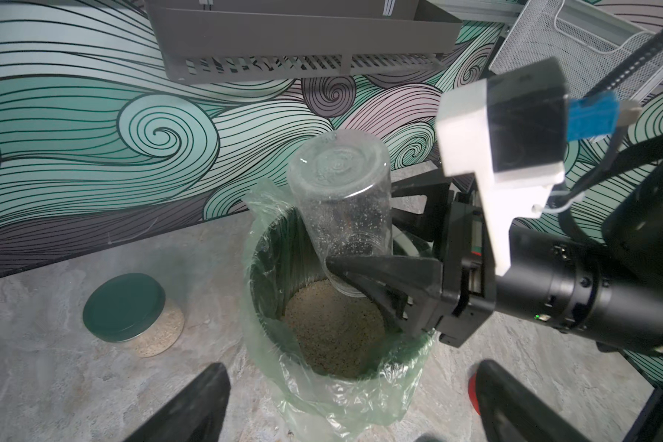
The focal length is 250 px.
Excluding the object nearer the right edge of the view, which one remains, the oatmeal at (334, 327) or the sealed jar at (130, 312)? the sealed jar
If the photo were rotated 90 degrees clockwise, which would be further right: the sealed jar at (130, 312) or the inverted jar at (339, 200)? the inverted jar
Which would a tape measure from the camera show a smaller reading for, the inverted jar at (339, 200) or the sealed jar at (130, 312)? the inverted jar
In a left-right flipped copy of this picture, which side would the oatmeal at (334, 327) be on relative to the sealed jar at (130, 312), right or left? left
